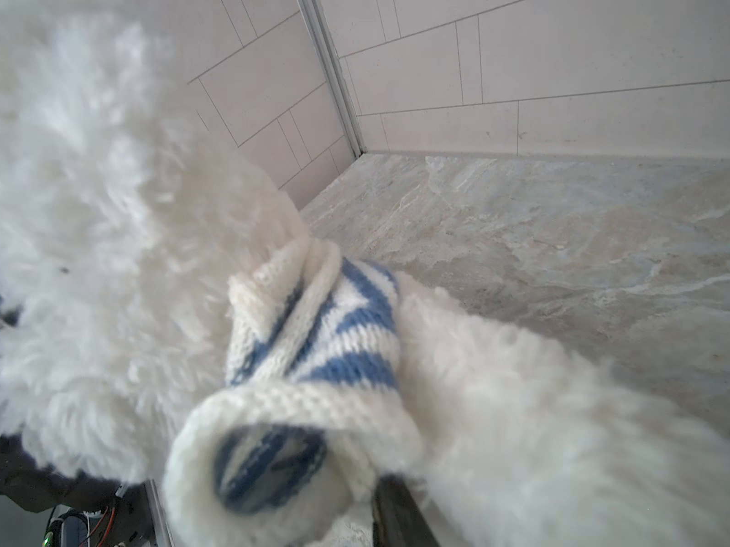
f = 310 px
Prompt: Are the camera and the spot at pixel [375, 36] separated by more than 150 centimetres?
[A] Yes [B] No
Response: B

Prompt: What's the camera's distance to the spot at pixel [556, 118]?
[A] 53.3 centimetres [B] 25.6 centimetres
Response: A

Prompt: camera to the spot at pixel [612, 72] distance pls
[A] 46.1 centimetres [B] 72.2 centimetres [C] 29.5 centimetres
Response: A

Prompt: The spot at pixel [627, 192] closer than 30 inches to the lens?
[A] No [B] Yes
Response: B

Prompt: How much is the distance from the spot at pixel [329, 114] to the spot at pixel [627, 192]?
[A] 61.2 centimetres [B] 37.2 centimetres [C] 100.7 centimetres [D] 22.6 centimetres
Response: A

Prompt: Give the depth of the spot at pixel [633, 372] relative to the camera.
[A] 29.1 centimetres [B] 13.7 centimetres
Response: A

